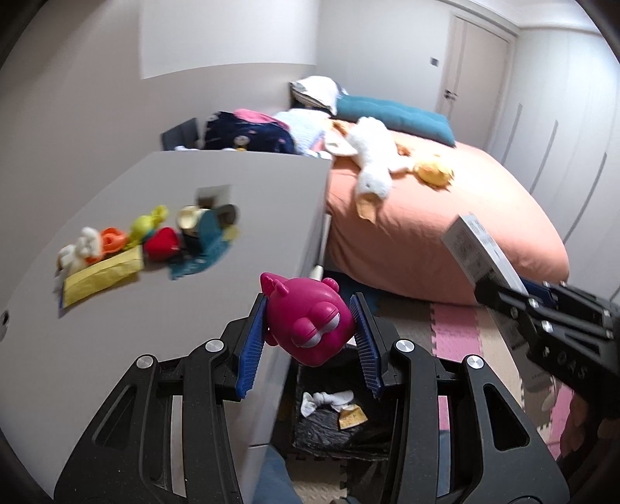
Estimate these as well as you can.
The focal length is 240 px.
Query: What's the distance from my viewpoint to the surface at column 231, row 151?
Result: 49.6 cm.
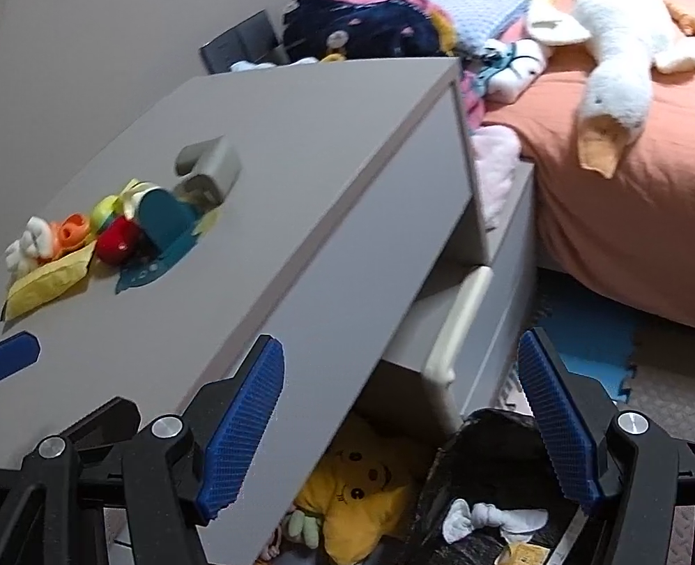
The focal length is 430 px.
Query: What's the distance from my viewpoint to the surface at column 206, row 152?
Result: 33.4 cm.
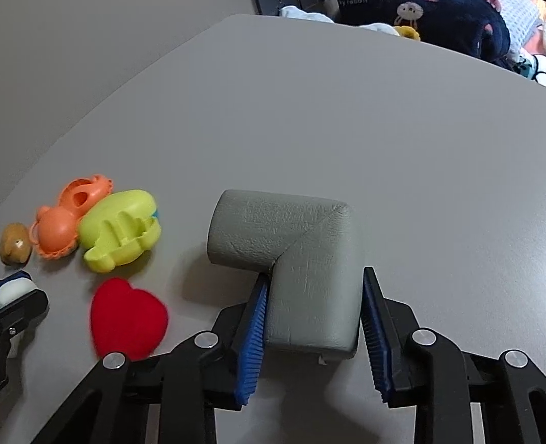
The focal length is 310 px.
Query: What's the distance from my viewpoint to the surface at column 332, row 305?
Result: 9.4 cm.
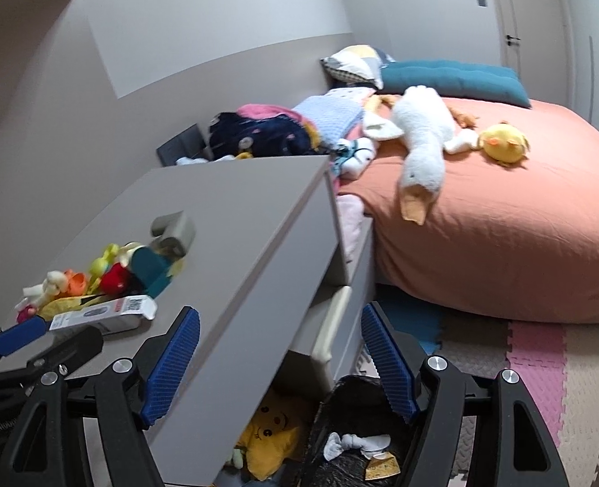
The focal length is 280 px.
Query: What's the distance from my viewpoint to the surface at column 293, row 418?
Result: 72.3 cm.
